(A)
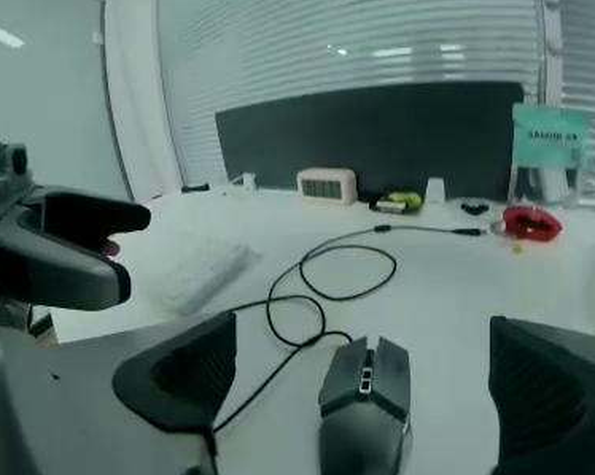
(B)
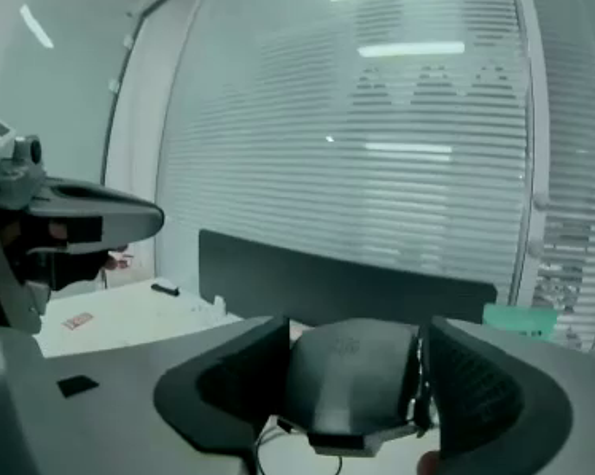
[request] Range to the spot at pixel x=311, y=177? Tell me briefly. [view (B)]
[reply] The camera is 61.0 centimetres from the spot at pixel x=311, y=177.
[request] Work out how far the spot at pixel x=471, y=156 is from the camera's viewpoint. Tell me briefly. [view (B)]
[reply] About 39.6 centimetres.
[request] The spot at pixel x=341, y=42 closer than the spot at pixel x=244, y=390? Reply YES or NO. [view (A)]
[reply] NO
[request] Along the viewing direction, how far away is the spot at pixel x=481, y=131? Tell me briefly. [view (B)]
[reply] It's roughly 37.6 centimetres from the lens.
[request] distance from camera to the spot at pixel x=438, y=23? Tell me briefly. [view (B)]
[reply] About 37.6 centimetres.
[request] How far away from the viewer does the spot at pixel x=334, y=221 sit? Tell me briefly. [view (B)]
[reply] The camera is 58.7 centimetres from the spot at pixel x=334, y=221.
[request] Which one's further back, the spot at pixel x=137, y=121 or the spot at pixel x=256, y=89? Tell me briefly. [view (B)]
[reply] The spot at pixel x=137, y=121 is further away.
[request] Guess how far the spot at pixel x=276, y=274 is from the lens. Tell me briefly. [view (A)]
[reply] 36.3 centimetres from the camera.
